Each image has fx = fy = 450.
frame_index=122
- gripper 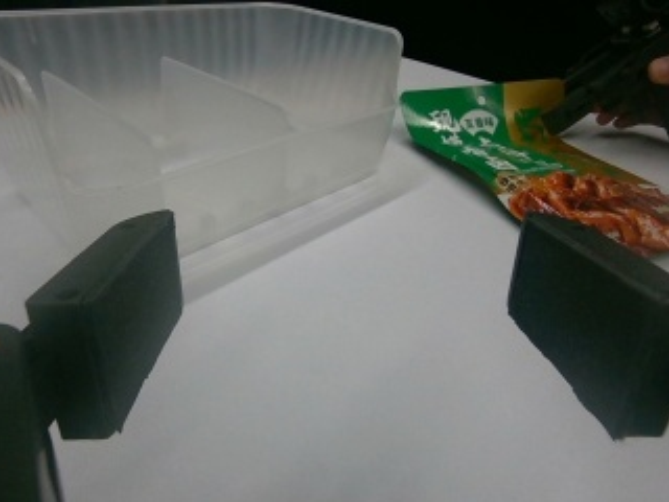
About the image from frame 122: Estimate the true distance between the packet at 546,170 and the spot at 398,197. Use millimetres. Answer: 125 mm
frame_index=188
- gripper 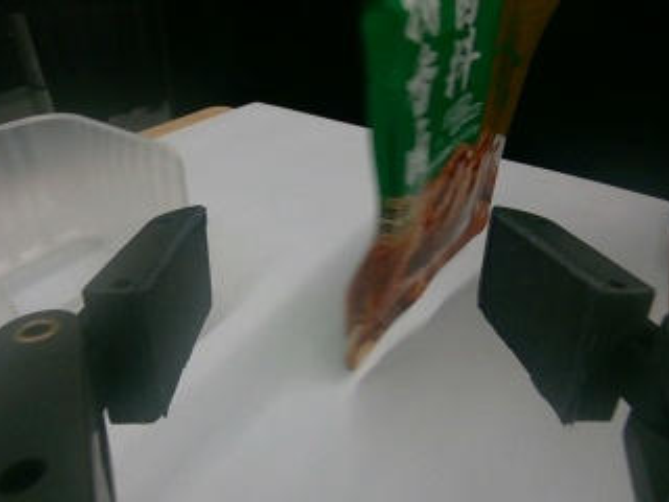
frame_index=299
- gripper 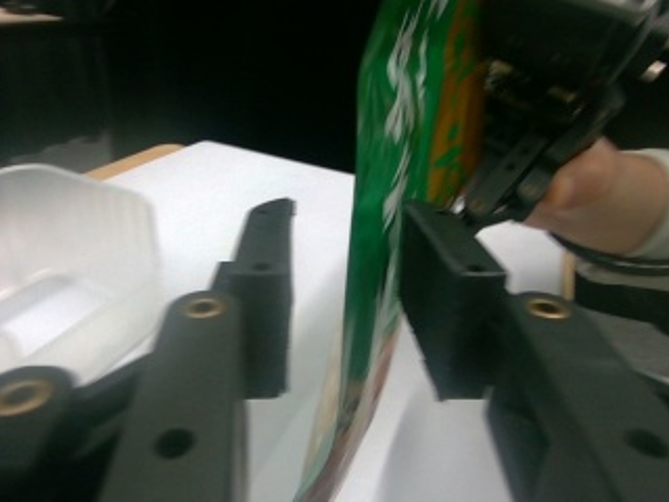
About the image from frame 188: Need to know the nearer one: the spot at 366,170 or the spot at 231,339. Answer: the spot at 231,339
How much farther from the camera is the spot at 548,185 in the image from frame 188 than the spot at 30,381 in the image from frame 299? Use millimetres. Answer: 393 mm
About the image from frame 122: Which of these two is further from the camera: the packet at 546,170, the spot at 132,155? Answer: the packet at 546,170
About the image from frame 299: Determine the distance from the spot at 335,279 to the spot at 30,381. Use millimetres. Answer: 339 mm
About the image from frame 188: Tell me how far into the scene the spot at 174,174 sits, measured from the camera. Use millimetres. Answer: 264 mm
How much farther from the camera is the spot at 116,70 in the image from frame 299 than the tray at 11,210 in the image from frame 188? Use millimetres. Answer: 1066 mm
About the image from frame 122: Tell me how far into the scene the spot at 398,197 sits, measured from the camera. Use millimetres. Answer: 313 mm
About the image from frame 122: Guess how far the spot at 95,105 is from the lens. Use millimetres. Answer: 214 mm
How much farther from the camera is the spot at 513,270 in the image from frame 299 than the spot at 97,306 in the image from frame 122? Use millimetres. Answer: 366 mm
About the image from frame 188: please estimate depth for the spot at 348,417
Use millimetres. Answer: 228 mm
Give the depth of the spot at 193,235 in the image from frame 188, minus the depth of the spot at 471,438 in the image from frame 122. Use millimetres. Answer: -73 mm
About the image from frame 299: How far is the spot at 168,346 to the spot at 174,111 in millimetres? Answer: 1371 mm
